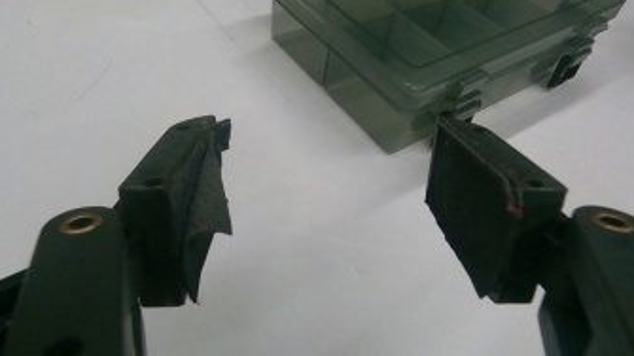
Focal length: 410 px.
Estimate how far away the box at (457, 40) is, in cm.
27.0
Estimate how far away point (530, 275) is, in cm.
8.3
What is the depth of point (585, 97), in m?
0.28
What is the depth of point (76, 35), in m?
0.26
